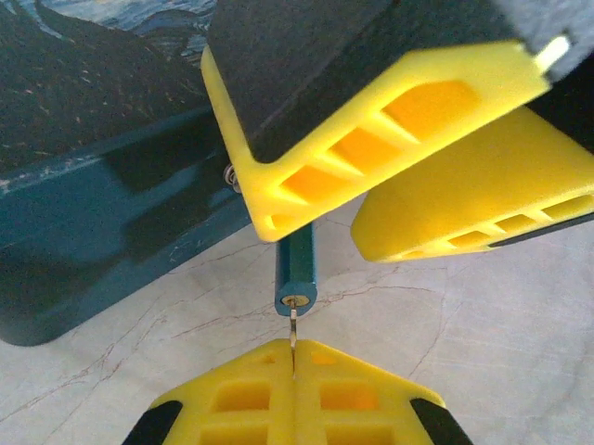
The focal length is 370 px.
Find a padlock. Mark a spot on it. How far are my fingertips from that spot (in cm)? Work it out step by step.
Where the fingertips would meet: pixel (294, 361), depth ≈ 9.3 cm
Padlock: pixel (297, 264), depth ≈ 10.0 cm
Ahead = object depth − fingertip depth = 10.0 − 9.3 = 0.7 cm
Right of the fingertips ≈ 0.1 cm
Down from the fingertips ≈ -2.4 cm
Distance = √(ahead² + right² + down²) = √(0.7² + 0.1² + (-2.4)²) = 2.5 cm
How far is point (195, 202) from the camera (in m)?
0.110
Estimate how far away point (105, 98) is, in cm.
7.7
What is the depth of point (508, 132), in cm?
8.5
